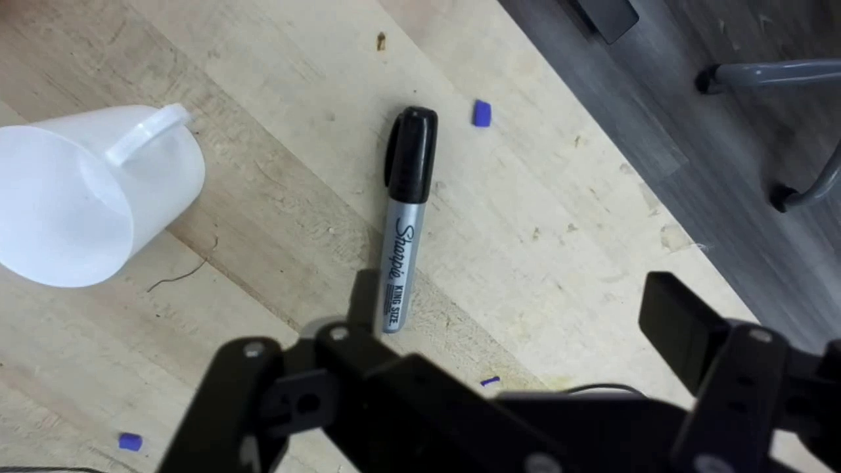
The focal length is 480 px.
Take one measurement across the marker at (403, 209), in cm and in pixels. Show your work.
Real size ≈ 13.8 cm
Endpoints: (388, 333), (416, 107)
Apparent size = √((416 − 388)² + (333 − 107)²) = 228 px
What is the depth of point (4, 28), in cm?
25.1
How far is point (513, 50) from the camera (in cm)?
25.4
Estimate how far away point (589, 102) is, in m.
1.178
